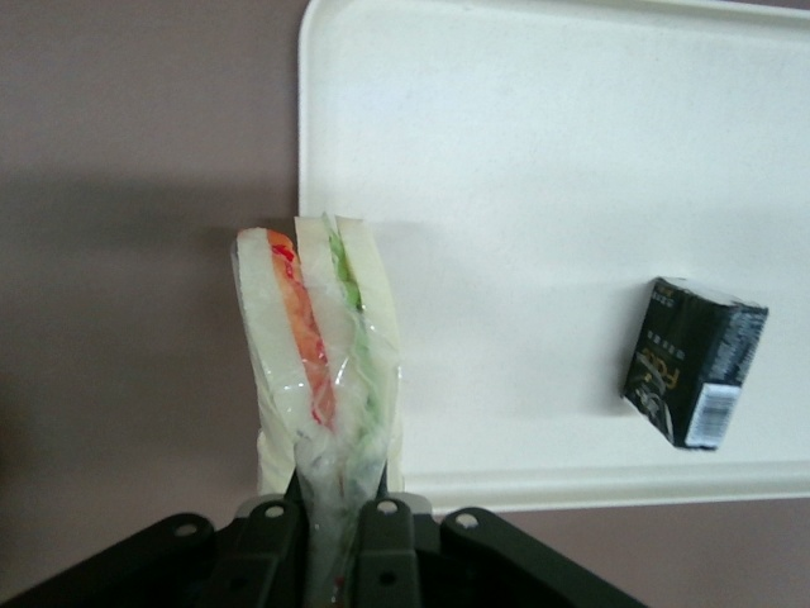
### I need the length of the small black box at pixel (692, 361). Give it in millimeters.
73 mm

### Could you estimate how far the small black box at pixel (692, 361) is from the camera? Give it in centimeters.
22.6 cm

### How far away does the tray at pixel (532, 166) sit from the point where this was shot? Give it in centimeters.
23.9 cm

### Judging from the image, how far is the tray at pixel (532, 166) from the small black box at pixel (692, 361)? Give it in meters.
0.119 m

